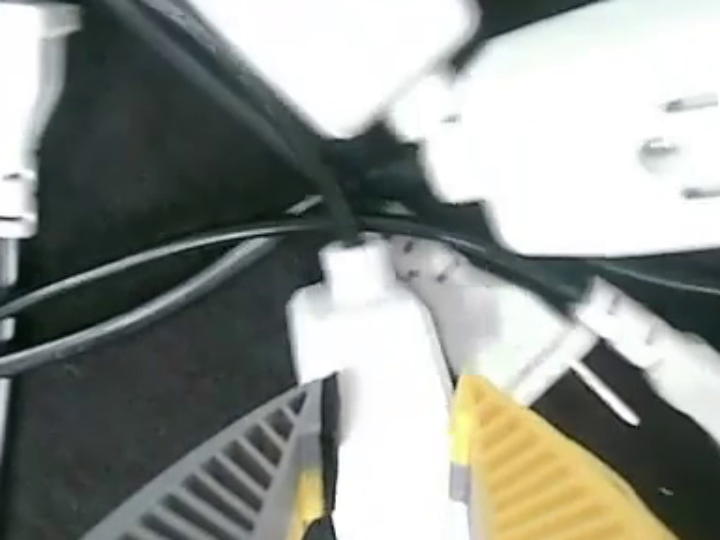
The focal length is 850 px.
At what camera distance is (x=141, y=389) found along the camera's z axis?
153mm

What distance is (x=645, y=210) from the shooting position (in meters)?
0.117

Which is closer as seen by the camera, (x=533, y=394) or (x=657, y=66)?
(x=657, y=66)

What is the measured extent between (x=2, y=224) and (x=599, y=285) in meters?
0.099

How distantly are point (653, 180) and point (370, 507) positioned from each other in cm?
6.7

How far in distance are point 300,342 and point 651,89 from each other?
6.7 cm

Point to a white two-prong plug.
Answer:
[392, 492]

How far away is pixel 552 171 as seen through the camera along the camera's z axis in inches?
4.67

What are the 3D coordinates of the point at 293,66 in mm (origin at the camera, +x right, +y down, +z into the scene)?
(-9, -28, 118)

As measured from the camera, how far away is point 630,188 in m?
0.115

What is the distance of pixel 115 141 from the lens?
0.140 metres

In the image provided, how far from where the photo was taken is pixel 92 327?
15.1 cm

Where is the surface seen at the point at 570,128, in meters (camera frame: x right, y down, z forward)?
(0.028, -0.019, 0.114)

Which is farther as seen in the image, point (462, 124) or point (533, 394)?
point (533, 394)

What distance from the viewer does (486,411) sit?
0.398 feet

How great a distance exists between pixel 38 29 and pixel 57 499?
86 millimetres

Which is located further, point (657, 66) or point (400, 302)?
point (400, 302)

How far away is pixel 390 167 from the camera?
13.8 cm
